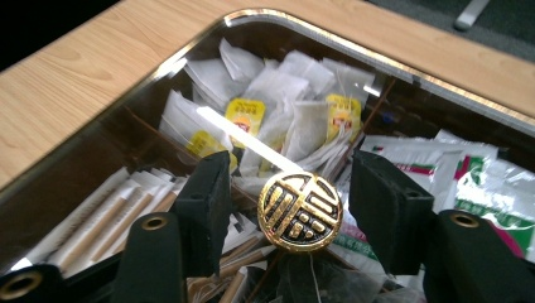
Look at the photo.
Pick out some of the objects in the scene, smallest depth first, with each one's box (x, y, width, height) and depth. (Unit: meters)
- tea bag: [240, 110, 53, 67]; 0.158 m
- tea bag: [281, 101, 48, 61]; 0.166 m
- tea bag: [160, 91, 72, 59]; 0.174 m
- tea bag: [241, 68, 68, 53]; 0.177 m
- tea bag: [326, 93, 35, 50]; 0.177 m
- tea bag: [192, 82, 29, 32]; 0.182 m
- brown compartment box: [0, 10, 535, 263]; 0.187 m
- tea bag: [184, 59, 63, 53]; 0.189 m
- tea bag: [322, 58, 53, 51]; 0.192 m
- tea bag: [278, 50, 58, 46]; 0.197 m
- tea bag: [220, 39, 44, 44]; 0.201 m
- tea bag: [264, 59, 16, 10]; 0.216 m

